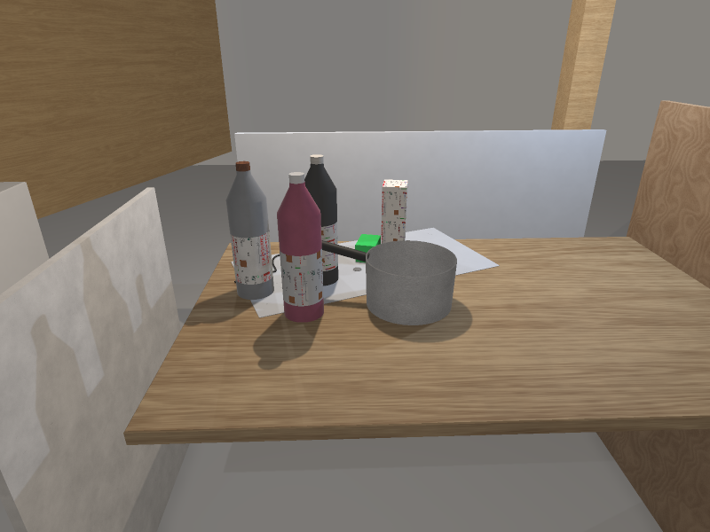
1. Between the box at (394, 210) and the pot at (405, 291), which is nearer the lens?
pot
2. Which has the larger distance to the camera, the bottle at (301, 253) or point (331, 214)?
point (331, 214)
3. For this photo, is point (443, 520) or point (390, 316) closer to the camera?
point (390, 316)
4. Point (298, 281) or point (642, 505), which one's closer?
point (298, 281)
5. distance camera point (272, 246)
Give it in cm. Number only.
140.5
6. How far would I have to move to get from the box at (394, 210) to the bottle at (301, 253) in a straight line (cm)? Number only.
41.3
